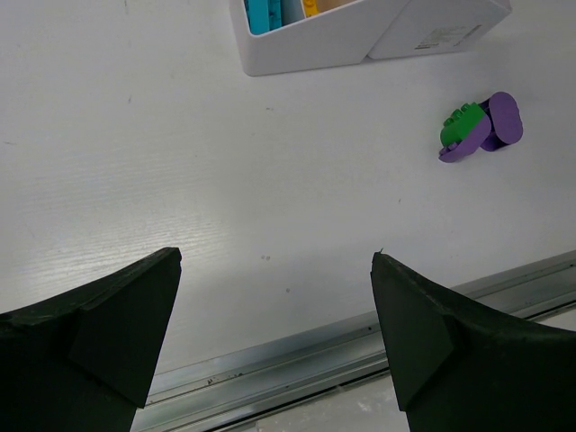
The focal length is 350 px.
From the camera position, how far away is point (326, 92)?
39.9 cm

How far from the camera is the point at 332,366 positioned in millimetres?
370

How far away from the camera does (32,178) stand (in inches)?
13.03

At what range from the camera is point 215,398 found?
1.123ft

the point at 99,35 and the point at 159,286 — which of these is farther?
the point at 99,35

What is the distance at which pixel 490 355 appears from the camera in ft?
0.20

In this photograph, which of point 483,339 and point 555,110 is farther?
point 555,110

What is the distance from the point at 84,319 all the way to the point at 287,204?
300 millimetres

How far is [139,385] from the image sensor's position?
0.369ft

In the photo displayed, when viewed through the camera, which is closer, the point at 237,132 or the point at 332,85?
the point at 237,132

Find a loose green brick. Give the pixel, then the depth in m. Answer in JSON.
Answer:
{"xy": [460, 126], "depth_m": 0.393}

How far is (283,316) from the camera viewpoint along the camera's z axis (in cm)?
36.0

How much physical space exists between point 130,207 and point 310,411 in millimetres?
268

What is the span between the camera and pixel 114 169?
1.136 ft

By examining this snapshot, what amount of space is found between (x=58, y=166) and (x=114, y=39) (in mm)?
144

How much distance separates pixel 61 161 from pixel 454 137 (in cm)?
41.4

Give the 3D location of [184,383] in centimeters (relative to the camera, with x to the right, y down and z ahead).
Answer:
(-10.0, 15.8, 33.8)

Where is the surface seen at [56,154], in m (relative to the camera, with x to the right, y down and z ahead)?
(-0.224, -0.063, 0.338)
